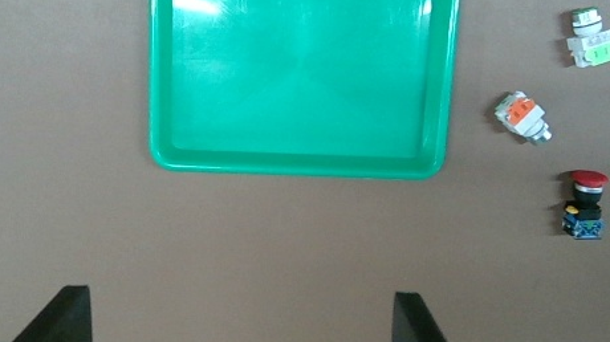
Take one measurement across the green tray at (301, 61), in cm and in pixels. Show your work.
Physical size ≈ 33.6 cm
Opposite edges: (150, 54), (453, 67)
Apparent size = sqrt((453 - 150)^2 + (67 - 54)^2) = 303 px
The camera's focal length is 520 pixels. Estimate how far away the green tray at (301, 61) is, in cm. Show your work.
Distance = focal length * physical size / apparent size = 520 * 33.6 / 303 = 57.7 cm
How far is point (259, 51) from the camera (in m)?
0.590
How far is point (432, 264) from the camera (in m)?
0.642
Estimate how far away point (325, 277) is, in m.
0.642
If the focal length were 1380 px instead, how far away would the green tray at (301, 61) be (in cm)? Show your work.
Distance = focal length * physical size / apparent size = 1380 * 33.6 / 303 = 153.0 cm
